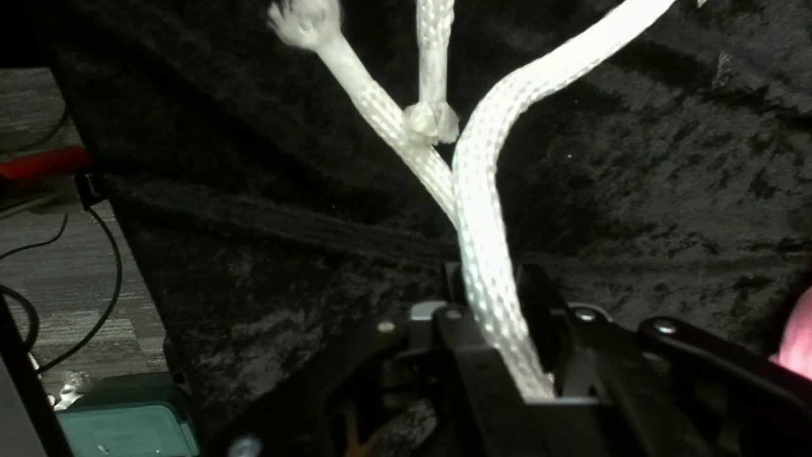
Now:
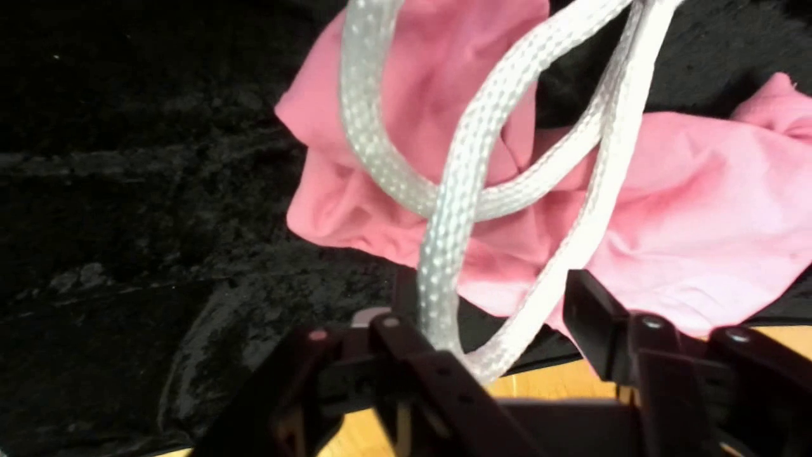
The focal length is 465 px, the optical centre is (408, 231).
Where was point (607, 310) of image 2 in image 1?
on the gripper
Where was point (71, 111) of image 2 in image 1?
[556, 211]
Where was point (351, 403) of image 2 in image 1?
on the gripper
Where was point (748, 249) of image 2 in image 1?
out of view
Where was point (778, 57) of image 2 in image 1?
out of view
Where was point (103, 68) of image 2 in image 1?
[615, 174]
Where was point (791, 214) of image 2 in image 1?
out of view
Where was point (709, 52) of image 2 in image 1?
out of view
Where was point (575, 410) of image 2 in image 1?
on the gripper
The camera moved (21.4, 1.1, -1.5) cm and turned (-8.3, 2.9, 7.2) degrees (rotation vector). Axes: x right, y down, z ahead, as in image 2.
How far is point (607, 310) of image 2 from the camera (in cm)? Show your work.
In image 1: it moves with the camera, so can't triangulate
Depth ≈ 13.5 cm
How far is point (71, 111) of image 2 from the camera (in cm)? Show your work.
In image 1: (556, 211)
Lens distortion: small
Without the rotation = (556, 211) rotated by (8.3, -2.9, -7.2) degrees = (525, 126)
Parallax in x = 525 - 71 = 454 px
Pixels from centre = 525 - 408 = 117 px
Depth = (focal length × move right - pixels from centre × move ahead) / parallax = (465 × 21.4 - 117 × (-1.5)) / 454 = (9951 - (-175.5)) / 454 = 10126.5 / 454 = 22.3 cm
